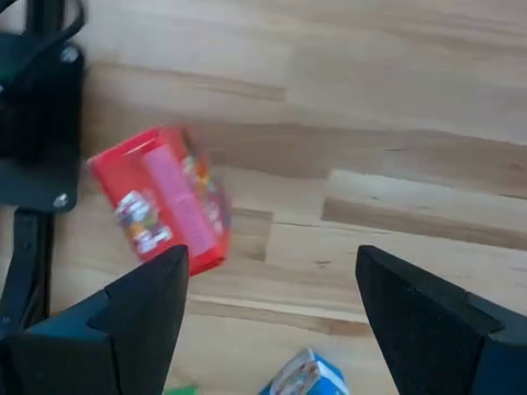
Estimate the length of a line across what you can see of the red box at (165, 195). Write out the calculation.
Real span ≈ 7.3 cm
Edge pixels: (134, 136), (205, 270)
Span in pixels = √((205 - 134)² + (270 - 136)²) = 152 px
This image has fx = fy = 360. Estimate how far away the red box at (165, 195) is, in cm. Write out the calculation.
Depth = focal length × real span / span in pixels = 360 × 7.3 / 152 = 17.3 cm
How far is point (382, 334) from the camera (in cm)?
9.1
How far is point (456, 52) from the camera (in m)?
0.275
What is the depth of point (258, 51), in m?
0.274
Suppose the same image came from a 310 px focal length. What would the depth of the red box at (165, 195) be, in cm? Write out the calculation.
Depth = focal length × real span / span in pixels = 310 × 7.3 / 152 = 14.9 cm
